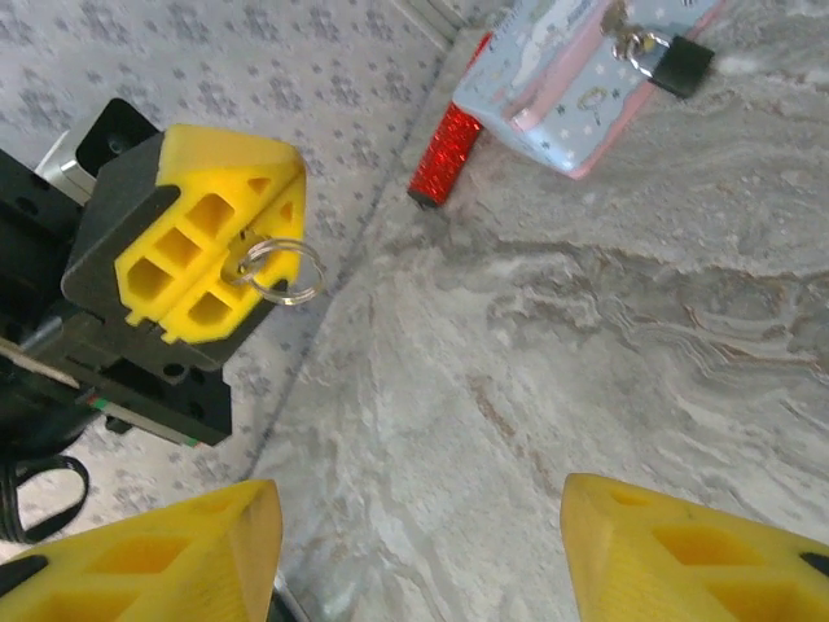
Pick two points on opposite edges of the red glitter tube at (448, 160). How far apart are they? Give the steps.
True size ≈ 4.1 cm
Opposite edges: (426, 149), (462, 167)
Apparent size = √((462 - 426)² + (167 - 149)²) = 40 px
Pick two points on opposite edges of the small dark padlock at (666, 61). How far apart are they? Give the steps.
True size ≈ 3.4 cm
Opposite edges: (655, 84), (679, 37)
Apparent size = √((679 - 655)² + (84 - 37)²) = 53 px
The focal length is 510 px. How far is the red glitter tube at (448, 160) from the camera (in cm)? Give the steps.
Depth = focal length × true size / apparent size = 510 × 4.1 / 40 = 52.3 cm
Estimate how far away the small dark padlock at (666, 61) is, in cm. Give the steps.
Depth = focal length × true size / apparent size = 510 × 3.4 / 53 = 32.7 cm
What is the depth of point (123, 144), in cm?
20.0
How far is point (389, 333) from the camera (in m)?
0.493
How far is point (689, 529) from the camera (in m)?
0.071
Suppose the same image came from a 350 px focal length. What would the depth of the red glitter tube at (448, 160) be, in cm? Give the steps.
Depth = focal length × true size / apparent size = 350 × 4.1 / 40 = 35.9 cm
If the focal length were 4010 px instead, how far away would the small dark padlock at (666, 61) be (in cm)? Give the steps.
Depth = focal length × true size / apparent size = 4010 × 3.4 / 53 = 257.2 cm
